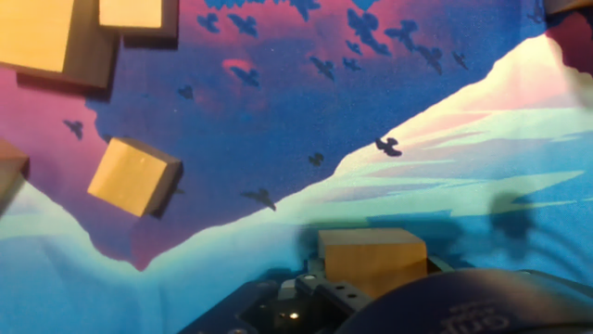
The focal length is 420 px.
The vector from the tilted cube at pixel (134,176) to the surface at (479,58) has a length of 20 cm.
Of the surface at (271,259) and the tilted cube at pixel (134,176), the lower depth value goes to the tilted cube at pixel (134,176).
The distance between the lens and the surface at (223,198) is 24 cm.
